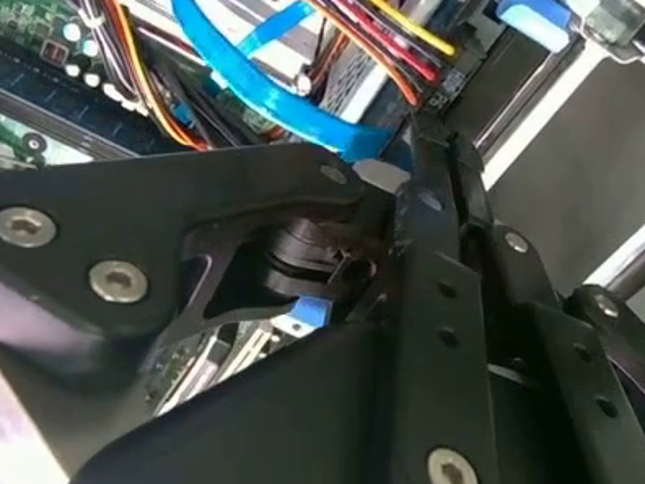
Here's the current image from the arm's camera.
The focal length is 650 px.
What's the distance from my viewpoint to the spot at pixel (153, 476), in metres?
Approximately 0.061 metres.

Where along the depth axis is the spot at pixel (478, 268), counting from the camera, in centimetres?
12.1 centimetres, roughly.

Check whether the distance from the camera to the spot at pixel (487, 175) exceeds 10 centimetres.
Yes

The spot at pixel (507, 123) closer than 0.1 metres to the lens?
No

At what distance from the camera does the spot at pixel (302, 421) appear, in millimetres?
Close to 71 millimetres.

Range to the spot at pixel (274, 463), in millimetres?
The spot at pixel (274, 463) sits about 66 millimetres away.

